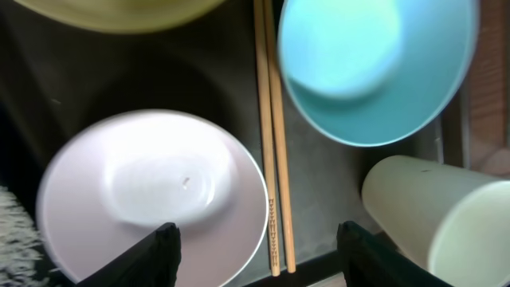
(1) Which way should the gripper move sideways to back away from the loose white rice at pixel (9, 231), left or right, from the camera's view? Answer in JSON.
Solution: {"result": "right"}
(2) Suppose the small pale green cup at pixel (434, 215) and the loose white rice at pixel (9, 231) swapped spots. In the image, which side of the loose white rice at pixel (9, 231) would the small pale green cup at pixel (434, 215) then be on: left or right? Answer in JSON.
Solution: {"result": "left"}
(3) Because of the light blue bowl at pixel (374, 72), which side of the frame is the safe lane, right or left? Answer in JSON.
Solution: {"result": "left"}
